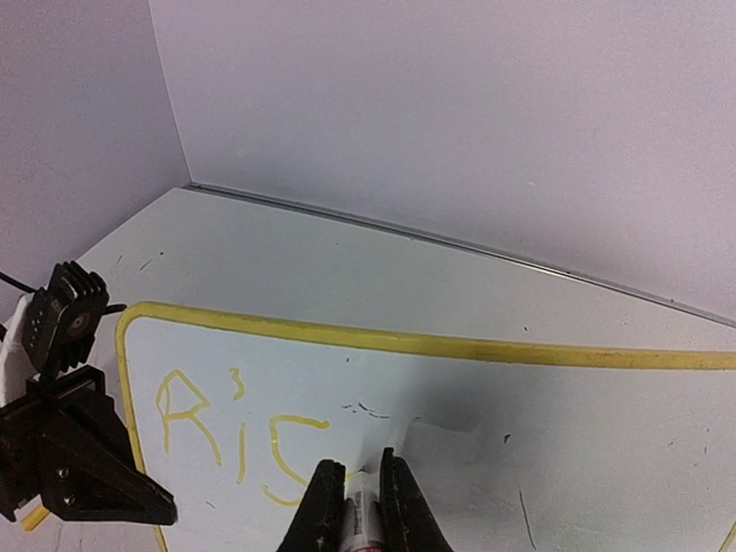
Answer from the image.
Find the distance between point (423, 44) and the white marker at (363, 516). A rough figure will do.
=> Roughly 451 millimeters in a straight line.
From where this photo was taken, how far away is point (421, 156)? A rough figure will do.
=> Point (421, 156) sits about 484 millimeters away.
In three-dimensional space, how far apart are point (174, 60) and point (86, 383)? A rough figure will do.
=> About 594 millimeters.
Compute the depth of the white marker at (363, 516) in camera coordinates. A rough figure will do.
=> Roughly 73 millimeters.
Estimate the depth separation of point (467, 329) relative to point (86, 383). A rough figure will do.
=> 196 millimeters, approximately.
